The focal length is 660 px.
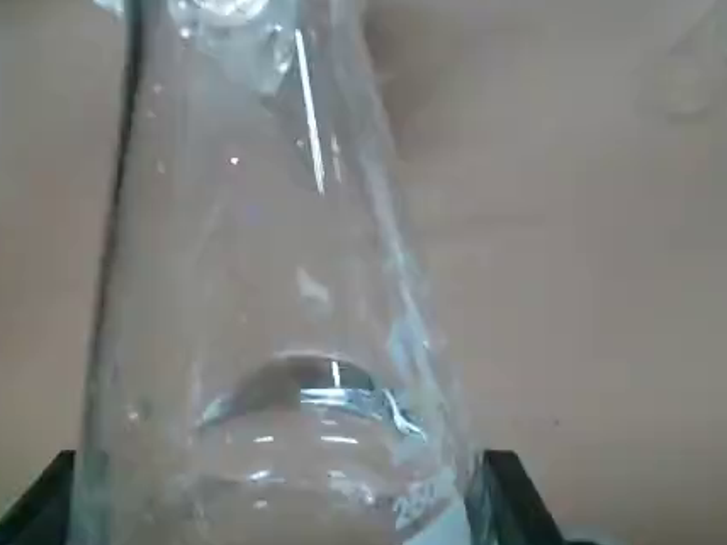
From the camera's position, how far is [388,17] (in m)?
0.470

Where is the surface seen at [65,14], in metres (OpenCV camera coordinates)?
(-0.248, -0.215, 0.520)

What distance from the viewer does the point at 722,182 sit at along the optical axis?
1.453ft

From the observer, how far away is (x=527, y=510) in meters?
0.117

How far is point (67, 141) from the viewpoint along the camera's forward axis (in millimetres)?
533

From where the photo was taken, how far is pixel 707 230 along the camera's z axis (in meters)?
0.448

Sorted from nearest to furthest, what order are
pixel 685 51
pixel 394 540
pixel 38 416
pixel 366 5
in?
1. pixel 394 540
2. pixel 685 51
3. pixel 366 5
4. pixel 38 416

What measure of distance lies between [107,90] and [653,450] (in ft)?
1.620

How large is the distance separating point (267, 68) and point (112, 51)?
0.680 feet

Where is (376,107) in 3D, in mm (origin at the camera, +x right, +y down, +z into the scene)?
(9, -118, 465)

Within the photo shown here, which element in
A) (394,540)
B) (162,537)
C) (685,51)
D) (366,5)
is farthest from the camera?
(366,5)

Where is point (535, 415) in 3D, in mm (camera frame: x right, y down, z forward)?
(123, 102, 486)

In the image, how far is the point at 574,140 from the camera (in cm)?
45.7

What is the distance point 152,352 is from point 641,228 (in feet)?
1.110

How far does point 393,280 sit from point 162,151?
0.594ft

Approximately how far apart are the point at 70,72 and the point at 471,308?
0.377 m

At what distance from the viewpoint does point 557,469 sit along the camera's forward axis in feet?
1.600

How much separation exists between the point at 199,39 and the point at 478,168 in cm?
21.4

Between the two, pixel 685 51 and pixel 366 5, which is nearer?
pixel 685 51

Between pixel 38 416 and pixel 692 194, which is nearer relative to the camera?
pixel 692 194

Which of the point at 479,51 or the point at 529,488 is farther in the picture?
the point at 479,51

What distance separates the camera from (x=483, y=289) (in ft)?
1.582

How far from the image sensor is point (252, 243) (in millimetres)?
403
